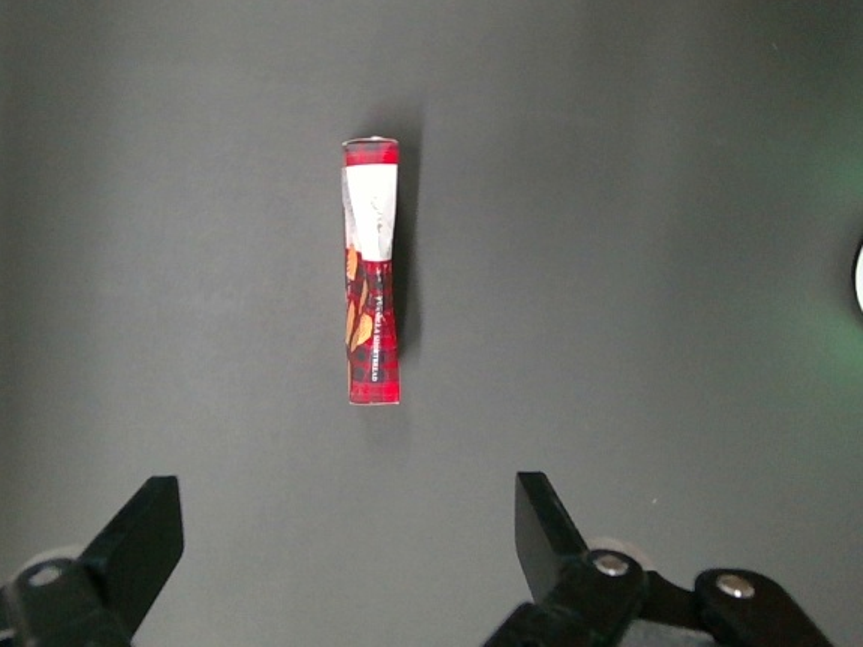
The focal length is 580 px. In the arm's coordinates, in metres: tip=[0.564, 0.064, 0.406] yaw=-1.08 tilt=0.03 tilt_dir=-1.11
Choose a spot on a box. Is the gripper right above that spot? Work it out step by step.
Box: at (371, 287)
Going straight down, the gripper lands at: (359, 294)
Offset right in the image ≈ 0.009 m
Offset up in the image ≈ 0.010 m
Image right, in the arm's axes = (cos(yaw), sin(yaw)) = (cos(-1.08), sin(-1.08)) = (0.471, -0.882)
Image up, in the arm's axes = (-sin(yaw), cos(yaw)) = (0.882, 0.471)
Move = offset right × image right + offset up × image up = 0.009 × (0.471, -0.882) + 0.010 × (0.882, 0.471) = (0.013, -0.003) m
New position = tip + move = (0.564, 0.064) + (0.013, -0.003) = (0.577, 0.061) m
Distance to move = √(0.013² + (-0.003)²) = 0.013 m
Lined up (within 0.02 m)? 0.013 < 0.02, so yes
